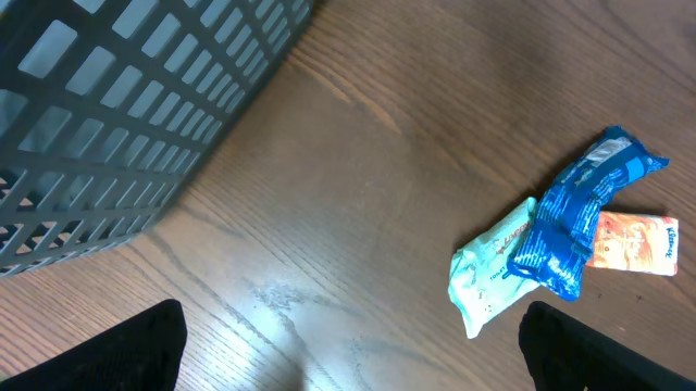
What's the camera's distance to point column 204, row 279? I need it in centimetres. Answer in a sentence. The estimated depth of point column 204, row 279 from the camera is 37.6cm.
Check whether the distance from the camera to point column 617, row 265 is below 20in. Yes.
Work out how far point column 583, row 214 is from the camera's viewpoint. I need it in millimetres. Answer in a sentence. Looking through the camera, point column 583, row 214 is about 311mm away.
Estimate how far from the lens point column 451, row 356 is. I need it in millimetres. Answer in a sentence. Point column 451, row 356 has a depth from the camera of 357mm.
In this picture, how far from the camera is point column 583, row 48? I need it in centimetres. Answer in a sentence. In camera coordinates, point column 583, row 48 has a depth of 36.7cm.
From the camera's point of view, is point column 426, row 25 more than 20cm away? Yes.
